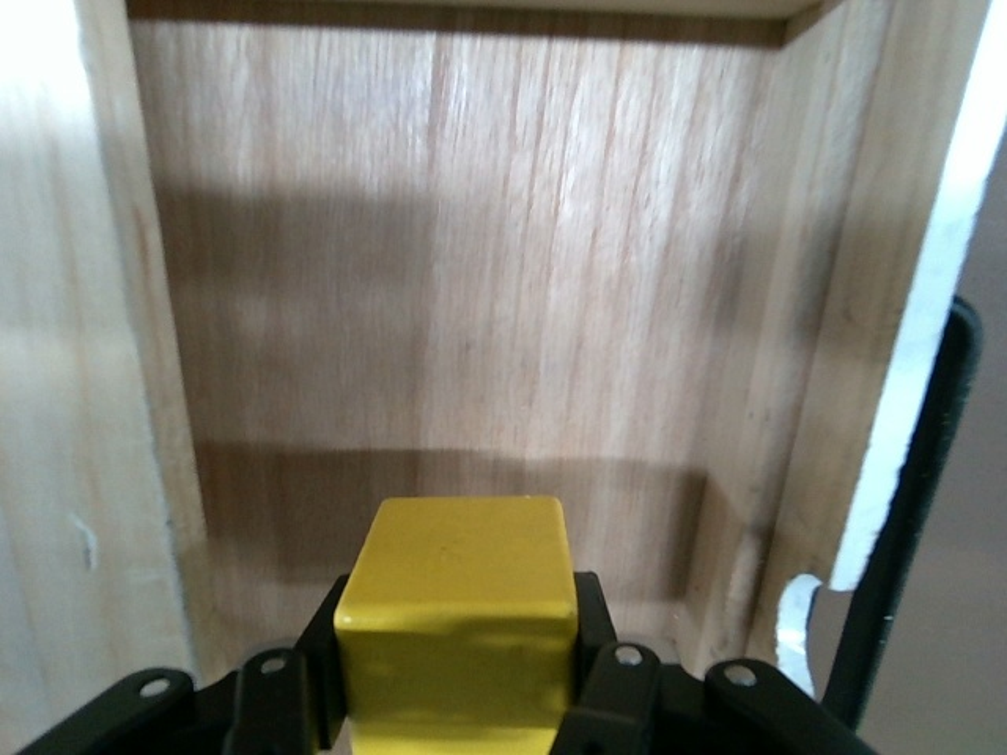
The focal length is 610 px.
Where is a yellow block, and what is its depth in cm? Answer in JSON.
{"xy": [458, 604], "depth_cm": 12.0}
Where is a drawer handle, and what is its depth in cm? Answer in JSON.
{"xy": [921, 521], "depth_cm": 17.5}
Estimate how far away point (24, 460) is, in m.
0.139
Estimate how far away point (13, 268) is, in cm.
12.4
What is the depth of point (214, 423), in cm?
19.8
